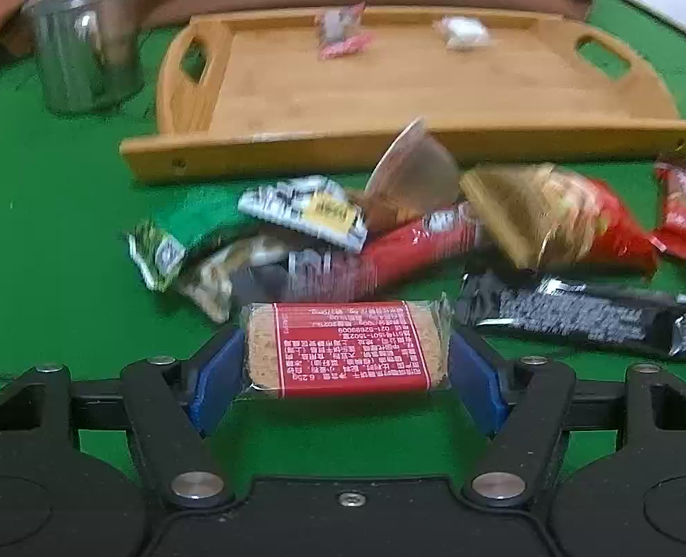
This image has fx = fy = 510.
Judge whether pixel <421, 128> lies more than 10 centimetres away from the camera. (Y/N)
Y
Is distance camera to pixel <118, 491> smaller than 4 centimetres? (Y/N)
N
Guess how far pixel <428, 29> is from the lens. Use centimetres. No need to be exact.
44 centimetres
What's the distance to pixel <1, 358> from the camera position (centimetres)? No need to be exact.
18 centimetres
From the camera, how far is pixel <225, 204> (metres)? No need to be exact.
0.21 metres
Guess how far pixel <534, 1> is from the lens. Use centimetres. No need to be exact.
51 centimetres
